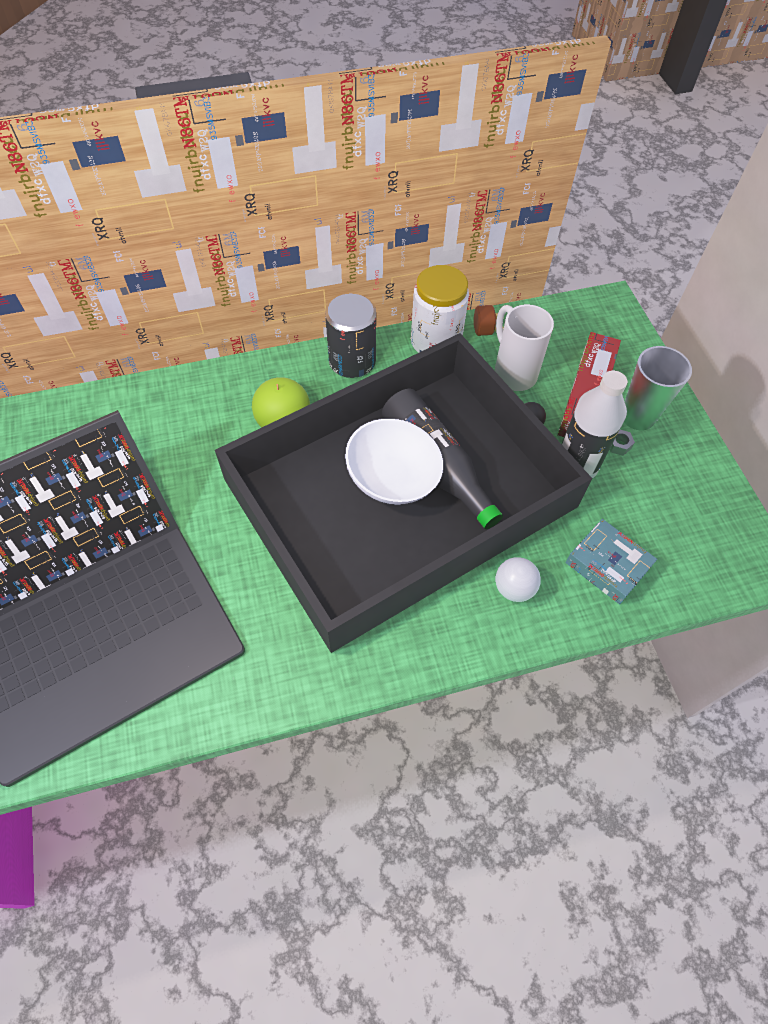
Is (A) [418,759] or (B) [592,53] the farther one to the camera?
(A) [418,759]

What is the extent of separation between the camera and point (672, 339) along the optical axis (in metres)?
1.38

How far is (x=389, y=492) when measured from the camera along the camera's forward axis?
95.6 centimetres

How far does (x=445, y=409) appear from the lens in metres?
1.08

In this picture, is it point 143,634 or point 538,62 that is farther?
point 538,62

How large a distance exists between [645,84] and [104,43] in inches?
88.96

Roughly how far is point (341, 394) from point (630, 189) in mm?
2112

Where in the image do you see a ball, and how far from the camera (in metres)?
(518, 579), 0.888 metres

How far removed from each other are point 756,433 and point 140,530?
99.8 centimetres

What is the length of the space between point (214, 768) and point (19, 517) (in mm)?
928

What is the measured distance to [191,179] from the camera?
1147 millimetres

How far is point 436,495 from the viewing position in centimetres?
100.6

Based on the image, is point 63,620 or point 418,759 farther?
point 418,759

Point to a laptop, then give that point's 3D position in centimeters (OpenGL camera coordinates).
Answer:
(94,597), at (-36.9, -10.9, -91.3)

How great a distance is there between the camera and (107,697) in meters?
0.85

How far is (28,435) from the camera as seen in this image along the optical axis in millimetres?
1050

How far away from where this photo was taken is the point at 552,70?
45.32 inches

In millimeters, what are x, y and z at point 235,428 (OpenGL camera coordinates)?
(-220, 124, -1062)

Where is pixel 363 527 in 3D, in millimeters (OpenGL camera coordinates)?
(-28, -21, -979)
